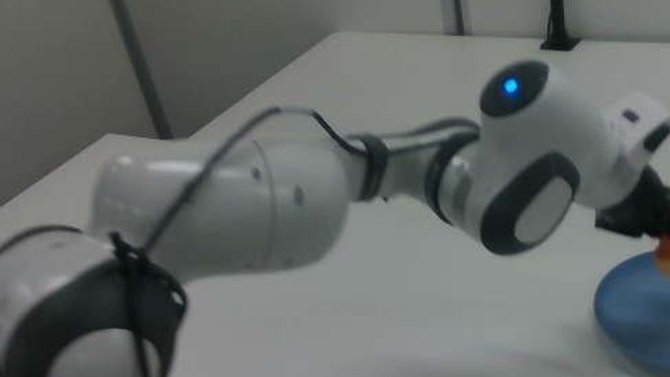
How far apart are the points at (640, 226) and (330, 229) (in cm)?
41.9
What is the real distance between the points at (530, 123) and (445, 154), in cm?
11.0
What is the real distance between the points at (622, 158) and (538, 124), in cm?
11.8
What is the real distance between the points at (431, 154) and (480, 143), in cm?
7.6
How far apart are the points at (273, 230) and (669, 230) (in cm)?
49.0
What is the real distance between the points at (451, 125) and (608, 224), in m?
0.238
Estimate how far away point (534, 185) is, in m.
0.751
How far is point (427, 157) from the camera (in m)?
0.827
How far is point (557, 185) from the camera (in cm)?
76.0
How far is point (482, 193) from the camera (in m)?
0.760
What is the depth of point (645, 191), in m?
0.861
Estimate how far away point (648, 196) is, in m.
0.866
